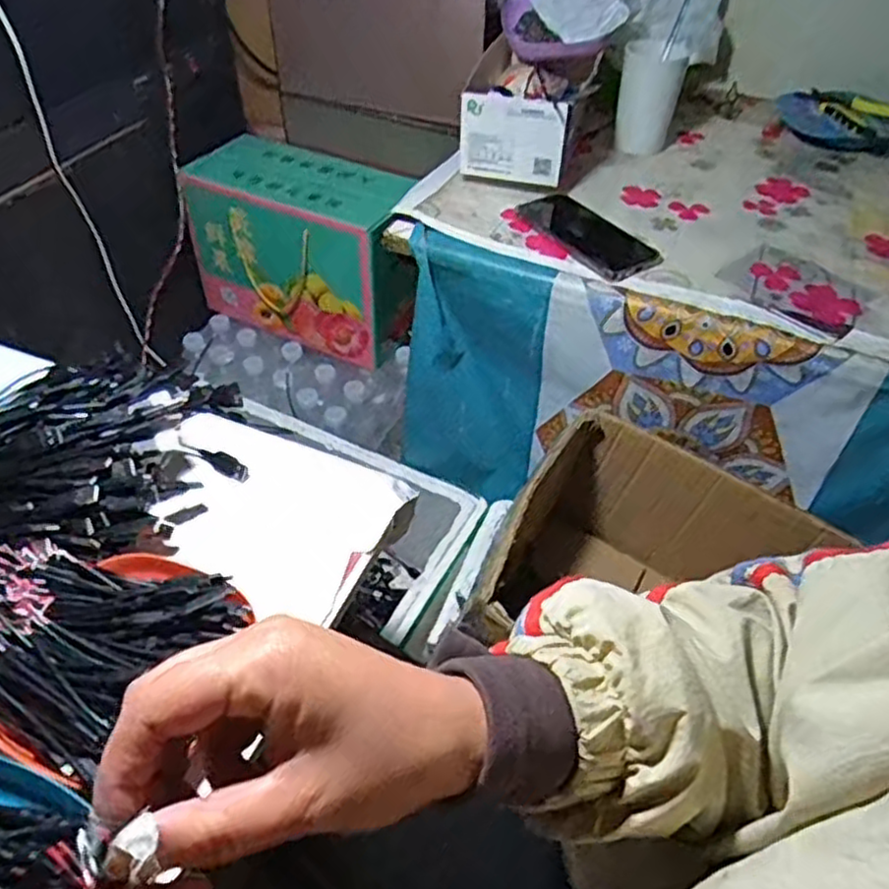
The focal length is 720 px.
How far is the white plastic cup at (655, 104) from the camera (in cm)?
93.2
